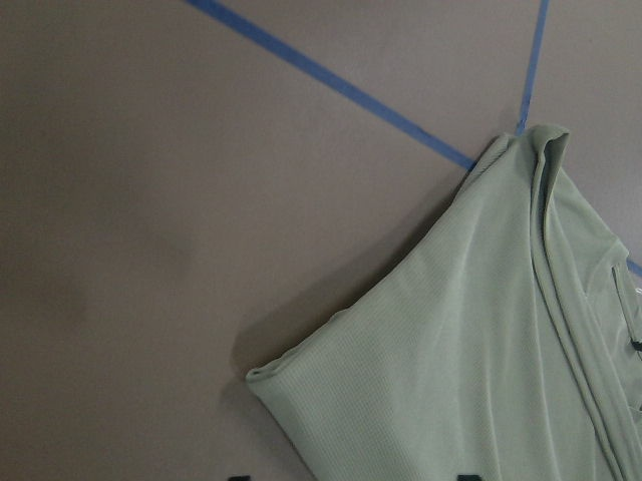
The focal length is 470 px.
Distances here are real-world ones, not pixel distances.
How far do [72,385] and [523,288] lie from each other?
320 mm

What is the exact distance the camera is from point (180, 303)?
23.4 cm

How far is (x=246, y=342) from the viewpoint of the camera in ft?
0.82

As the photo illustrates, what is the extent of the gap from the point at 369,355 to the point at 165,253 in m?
0.13

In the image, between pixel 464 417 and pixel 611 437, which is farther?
pixel 611 437

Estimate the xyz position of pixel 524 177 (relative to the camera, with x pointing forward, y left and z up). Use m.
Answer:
(0.376, -0.163, 0.053)

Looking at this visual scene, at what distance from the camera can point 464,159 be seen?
34.1cm

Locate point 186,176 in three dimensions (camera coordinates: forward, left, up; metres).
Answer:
(0.237, 0.069, 0.034)

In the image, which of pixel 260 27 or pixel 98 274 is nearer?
pixel 98 274

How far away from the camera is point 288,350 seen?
26.4cm

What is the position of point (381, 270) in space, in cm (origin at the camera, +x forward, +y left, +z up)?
(30.0, -3.9, -1.7)

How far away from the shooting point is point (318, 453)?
0.26 metres

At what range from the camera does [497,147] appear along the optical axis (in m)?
0.36

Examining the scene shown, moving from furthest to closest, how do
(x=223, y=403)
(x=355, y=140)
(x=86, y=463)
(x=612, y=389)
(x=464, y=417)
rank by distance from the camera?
1. (x=612, y=389)
2. (x=464, y=417)
3. (x=355, y=140)
4. (x=223, y=403)
5. (x=86, y=463)

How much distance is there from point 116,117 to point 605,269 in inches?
16.92

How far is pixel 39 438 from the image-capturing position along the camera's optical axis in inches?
7.93

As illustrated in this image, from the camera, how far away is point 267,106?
0.26 metres

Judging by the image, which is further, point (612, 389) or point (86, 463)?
point (612, 389)

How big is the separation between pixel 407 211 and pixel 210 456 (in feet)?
0.62

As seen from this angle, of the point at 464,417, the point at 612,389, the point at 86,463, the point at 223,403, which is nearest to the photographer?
the point at 86,463

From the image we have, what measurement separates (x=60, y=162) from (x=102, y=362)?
0.304 ft

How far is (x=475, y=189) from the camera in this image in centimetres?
34.5

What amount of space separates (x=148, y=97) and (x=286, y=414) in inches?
7.04
